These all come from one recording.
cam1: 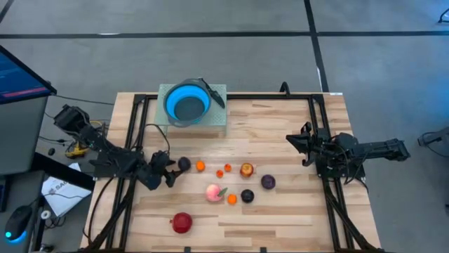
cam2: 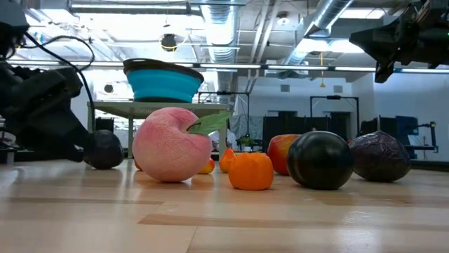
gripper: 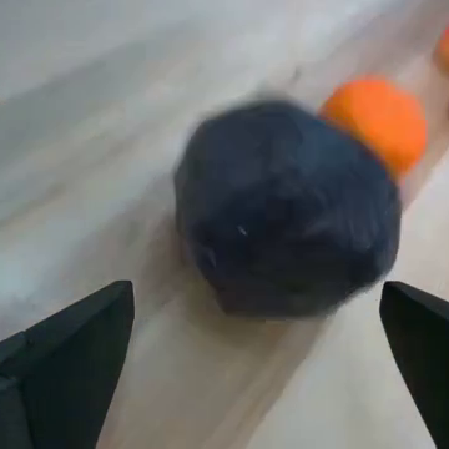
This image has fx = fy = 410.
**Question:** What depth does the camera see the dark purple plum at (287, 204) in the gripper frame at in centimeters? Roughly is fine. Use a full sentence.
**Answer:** Seen from the camera, the dark purple plum at (287, 204) in the gripper frame lies at a depth of 9 centimeters.

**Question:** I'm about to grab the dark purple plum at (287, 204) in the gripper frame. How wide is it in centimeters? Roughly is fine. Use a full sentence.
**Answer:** The width across the dark purple plum at (287, 204) in the gripper frame works out to 5 centimeters.

